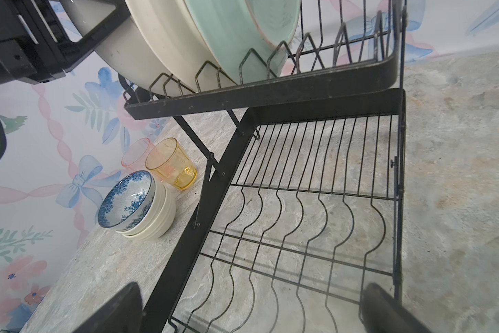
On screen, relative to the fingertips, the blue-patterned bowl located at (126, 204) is higher.
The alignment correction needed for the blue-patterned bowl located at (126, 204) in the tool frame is 0.25 m left and 0.19 m down.
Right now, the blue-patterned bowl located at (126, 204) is 0.45 m from the gripper tips.
